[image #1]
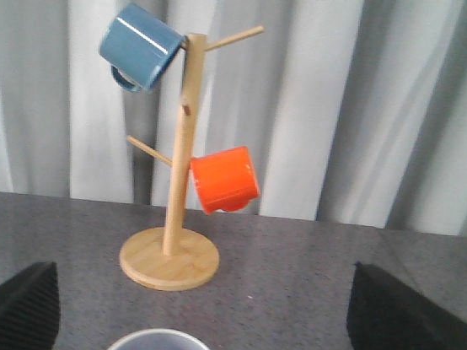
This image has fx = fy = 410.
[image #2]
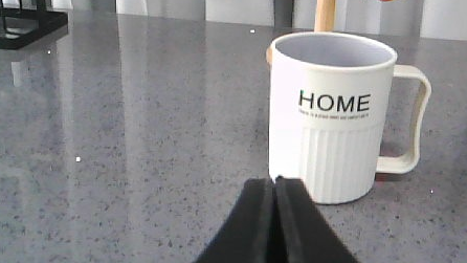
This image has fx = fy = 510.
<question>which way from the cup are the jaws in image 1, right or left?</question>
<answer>Right.</answer>
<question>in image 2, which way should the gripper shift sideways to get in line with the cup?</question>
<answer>Right.</answer>
